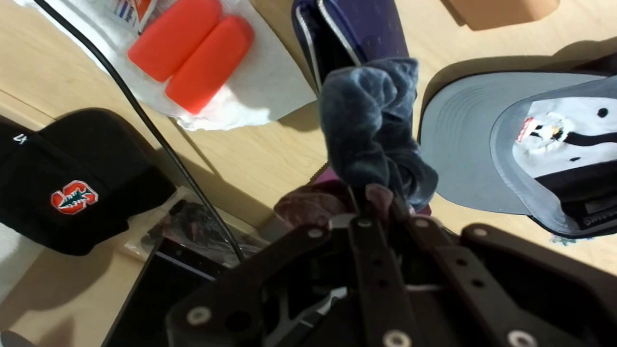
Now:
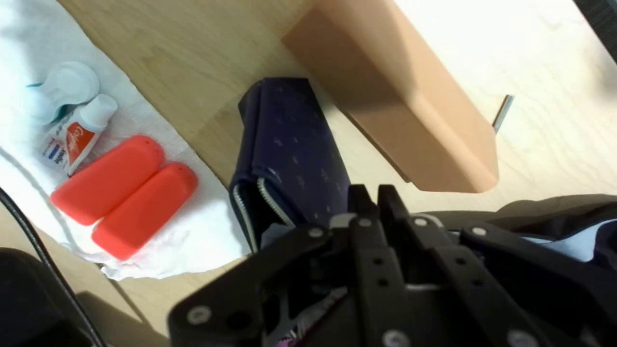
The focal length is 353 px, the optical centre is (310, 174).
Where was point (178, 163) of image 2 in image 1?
[235, 15]
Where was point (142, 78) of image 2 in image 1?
out of view
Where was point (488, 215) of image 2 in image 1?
[543, 59]
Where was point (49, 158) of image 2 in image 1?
[120, 16]
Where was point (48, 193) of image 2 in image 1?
[124, 53]
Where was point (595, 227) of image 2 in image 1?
out of view
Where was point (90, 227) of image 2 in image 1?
[164, 83]
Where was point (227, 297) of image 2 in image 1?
on the gripper
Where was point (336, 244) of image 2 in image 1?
on the gripper
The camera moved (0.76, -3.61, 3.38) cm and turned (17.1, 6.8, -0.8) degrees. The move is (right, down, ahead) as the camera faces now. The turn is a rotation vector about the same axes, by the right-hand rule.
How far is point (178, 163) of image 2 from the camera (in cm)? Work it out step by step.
Same point in image 1: (235, 15)
Lens distortion: small
Corrected for the turn = (235, 15) rotated by (-17.1, -6.8, 0.8) degrees = (199, 126)
Disparity in y = 126 − 163 = -37 px
Pixels from centre = 126 − 174 = -48 px
Depth = (focal length × move down − pixels from centre × move ahead) ÷ disparity = (353 × (-3.61) − (-48) × 3.38) ÷ (-37) = (-1274.33 − (-162.24)) ÷ (-37) = -1112.09 ÷ (-37) = 30.1 cm
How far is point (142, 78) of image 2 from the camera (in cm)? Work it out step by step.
Same point in image 1: out of view, so can't triangulate
Depth ≈ 27.1 cm
